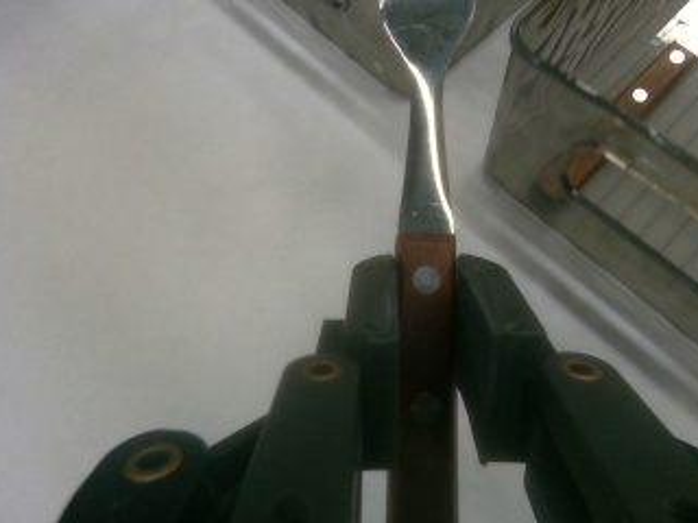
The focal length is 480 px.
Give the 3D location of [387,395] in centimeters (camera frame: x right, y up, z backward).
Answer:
(0.6, -2.0, -7.1)

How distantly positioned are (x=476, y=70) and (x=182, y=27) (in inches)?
5.99

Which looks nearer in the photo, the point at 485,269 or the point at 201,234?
the point at 485,269

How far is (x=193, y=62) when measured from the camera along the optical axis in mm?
242

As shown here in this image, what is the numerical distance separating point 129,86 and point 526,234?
0.665ft

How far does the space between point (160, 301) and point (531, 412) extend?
17.1cm

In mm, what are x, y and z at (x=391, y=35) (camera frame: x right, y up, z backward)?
(9, 46, -95)

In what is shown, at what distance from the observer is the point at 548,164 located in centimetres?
15.9

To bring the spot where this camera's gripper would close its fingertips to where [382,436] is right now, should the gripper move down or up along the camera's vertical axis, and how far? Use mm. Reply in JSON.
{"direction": "down", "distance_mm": 20}

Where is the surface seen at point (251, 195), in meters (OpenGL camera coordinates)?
(-0.043, 0.030, -0.214)

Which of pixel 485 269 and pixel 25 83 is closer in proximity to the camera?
pixel 485 269

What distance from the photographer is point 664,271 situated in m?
0.151

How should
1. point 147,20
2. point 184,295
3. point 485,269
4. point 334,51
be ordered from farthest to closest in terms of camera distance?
point 147,20 → point 334,51 → point 184,295 → point 485,269

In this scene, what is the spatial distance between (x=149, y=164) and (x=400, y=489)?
19.4 cm

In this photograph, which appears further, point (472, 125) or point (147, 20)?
point (147, 20)

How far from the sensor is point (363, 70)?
22.8cm

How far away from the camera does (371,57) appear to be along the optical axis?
8.32 inches

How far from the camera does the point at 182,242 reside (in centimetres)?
21.1

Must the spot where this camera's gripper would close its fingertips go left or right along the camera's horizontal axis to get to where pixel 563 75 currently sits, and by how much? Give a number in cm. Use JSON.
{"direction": "right", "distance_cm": 4.3}

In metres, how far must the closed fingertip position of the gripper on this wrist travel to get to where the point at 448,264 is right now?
0.025

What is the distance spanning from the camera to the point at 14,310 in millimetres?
210

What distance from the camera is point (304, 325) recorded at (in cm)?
19.3

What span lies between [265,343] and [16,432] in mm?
102

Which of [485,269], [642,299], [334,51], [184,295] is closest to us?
[485,269]

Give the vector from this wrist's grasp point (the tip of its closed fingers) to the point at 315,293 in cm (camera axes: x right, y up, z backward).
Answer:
(-3.1, -0.6, -8.5)

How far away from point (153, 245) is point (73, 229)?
1.54 inches

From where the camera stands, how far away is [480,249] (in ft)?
0.634
